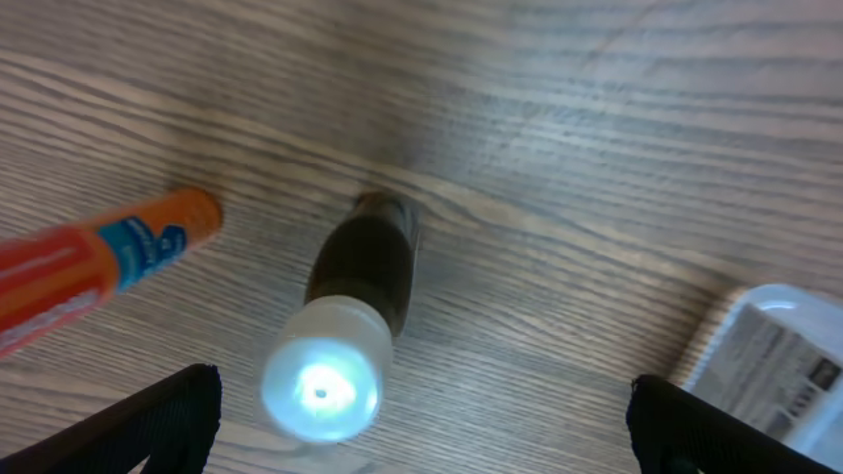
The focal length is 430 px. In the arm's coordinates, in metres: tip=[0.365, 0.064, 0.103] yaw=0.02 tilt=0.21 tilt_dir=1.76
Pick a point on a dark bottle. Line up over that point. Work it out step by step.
Dark bottle: at (356, 316)
Spot straight below the gripper: (430, 251)
Error right in the picture ≈ -0.016 m
Error up in the picture ≈ 0.012 m (measured parallel to the ground, though from here the point appears below the landing spot)
Picture right, in the arm's axes = (cos(yaw), sin(yaw)) = (cos(0.02), sin(0.02)) = (1.000, 0.020)
Picture up, in the arm's axes = (-sin(yaw), cos(yaw)) = (-0.020, 1.000)
Move = error right × picture right + error up × picture up = -0.016 × (1.000, 0.020) + 0.012 × (-0.020, 1.000) = (-0.016, 0.012) m
Goal = tip + move = (0.365, 0.064) + (-0.016, 0.012) = (0.349, 0.076) m
Length of the move = √((-0.016)² + 0.012²) = 0.02000 m
Lined up to begin with (within 0.02 m)? 0.02000 ≥ 0.02, so no
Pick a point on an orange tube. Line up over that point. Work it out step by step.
Orange tube: at (98, 257)
Spot straight below the gripper: (430, 251)
Error right in the picture ≈ -0.100 m
Error up in the picture ≈ 0.017 m
Picture right, in the arm's axes = (cos(yaw), sin(yaw)) = (cos(0.02), sin(0.02)) = (1.000, 0.020)
Picture up, in the arm's axes = (-sin(yaw), cos(yaw)) = (-0.020, 1.000)
Move = error right × picture right + error up × picture up = -0.100 × (1.000, 0.020) + 0.017 × (-0.020, 1.000) = (-0.100, 0.015) m
Goal = tip + move = (0.365, 0.064) + (-0.100, 0.015) = (0.265, 0.079) m
Length of the move = √((-0.100)² + 0.015²) = 0.101 m
Lined up to begin with (within 0.02 m)? 0.101 ≥ 0.02, so no
